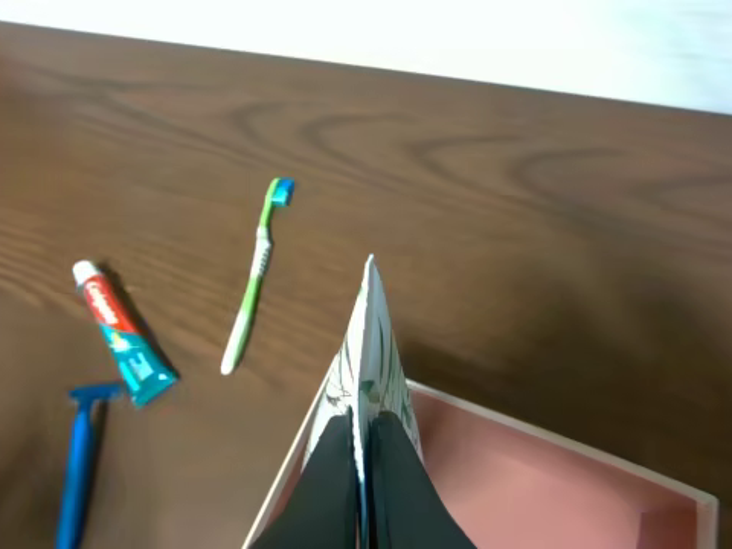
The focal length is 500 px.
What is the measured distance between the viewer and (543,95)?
471 mm

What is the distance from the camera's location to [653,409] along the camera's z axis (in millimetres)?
323

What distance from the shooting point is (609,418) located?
324mm

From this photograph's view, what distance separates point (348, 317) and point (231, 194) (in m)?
0.175

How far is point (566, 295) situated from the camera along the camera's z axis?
0.370 m

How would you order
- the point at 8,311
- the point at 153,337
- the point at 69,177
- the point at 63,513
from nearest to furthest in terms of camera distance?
the point at 63,513 → the point at 153,337 → the point at 8,311 → the point at 69,177

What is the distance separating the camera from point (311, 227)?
1.414ft

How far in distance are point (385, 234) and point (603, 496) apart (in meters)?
0.243

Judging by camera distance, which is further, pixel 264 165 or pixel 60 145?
pixel 60 145

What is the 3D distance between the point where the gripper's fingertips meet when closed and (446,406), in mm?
177

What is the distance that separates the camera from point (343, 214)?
43.4cm

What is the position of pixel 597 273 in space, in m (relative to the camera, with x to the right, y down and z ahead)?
(0.175, -0.001, 0.375)

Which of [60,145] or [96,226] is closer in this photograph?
[96,226]

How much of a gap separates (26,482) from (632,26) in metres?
0.575

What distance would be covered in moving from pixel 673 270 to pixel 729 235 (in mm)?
56

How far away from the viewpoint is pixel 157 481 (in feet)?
1.123

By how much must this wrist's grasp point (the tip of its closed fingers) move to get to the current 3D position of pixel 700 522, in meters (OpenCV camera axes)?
(0.148, 0.074, 0.121)

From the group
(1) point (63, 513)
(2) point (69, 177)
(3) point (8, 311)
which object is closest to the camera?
(1) point (63, 513)

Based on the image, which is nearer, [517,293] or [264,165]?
[517,293]

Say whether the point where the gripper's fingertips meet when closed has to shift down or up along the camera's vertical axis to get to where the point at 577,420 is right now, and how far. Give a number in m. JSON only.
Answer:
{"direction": "down", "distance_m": 0.062}

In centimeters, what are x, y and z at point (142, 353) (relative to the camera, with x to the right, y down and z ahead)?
(-17.1, 6.0, 37.7)

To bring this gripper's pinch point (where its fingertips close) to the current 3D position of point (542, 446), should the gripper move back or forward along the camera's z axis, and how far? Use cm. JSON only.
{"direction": "forward", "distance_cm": 16.1}

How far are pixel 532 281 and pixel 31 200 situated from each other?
48.8cm

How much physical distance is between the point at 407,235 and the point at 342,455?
34.6 cm

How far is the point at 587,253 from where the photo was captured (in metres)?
0.384

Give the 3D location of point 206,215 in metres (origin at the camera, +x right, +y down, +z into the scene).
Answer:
(-0.146, -0.054, 0.454)

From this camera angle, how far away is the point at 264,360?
1.233 feet
